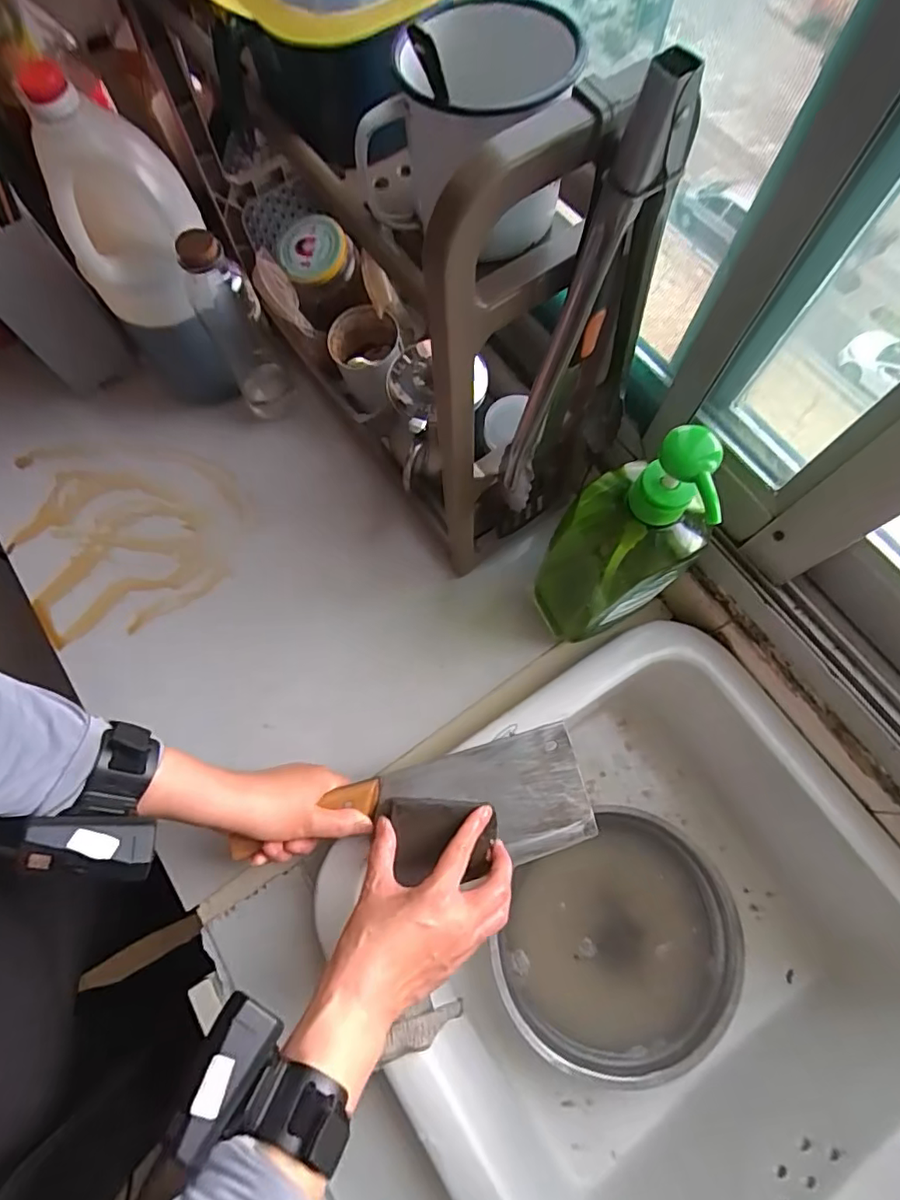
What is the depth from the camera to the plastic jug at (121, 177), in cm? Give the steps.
Edge pixels: (44, 57), (177, 325)
Physical span across the view ≈ 24.3 cm
Span in pixels = √((177 - 44)² + (325 - 57)²) = 299 px
Focal length ≈ 550 px
Depth = focal length · physical span / span in pixels = 550 · 24.3 / 299 = 44.7 cm
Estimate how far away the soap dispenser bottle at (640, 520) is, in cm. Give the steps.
Edge pixels: (534, 588), (721, 463)
Physical span across the view ≈ 17.4 cm
Span in pixels = √((721 - 534)² + (588 - 463)²) = 225 px
Depth = focal length · physical span / span in pixels = 550 · 17.4 / 225 = 42.5 cm
